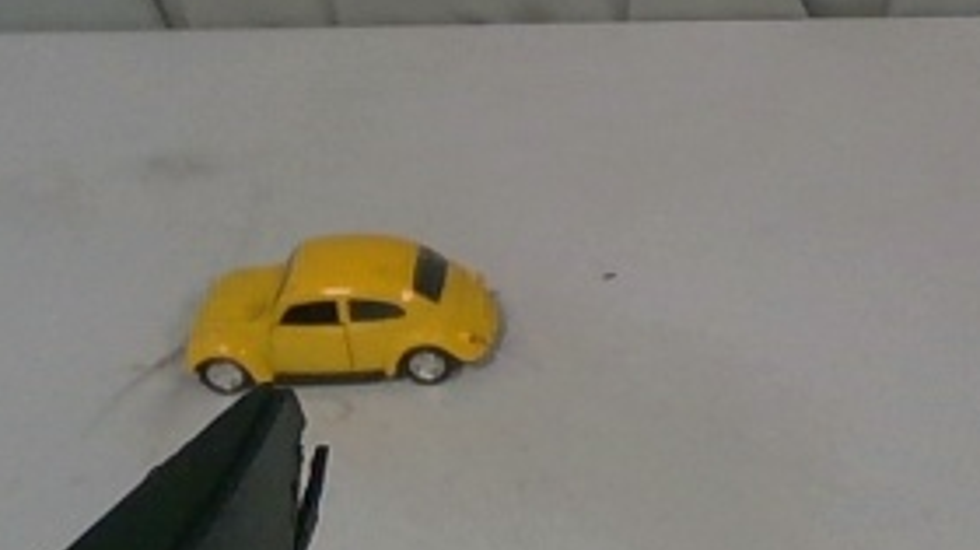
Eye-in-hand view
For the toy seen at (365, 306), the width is 1.8 inches.
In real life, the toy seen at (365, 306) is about 4.0 inches long.
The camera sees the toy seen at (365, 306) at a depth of 17.9 inches.
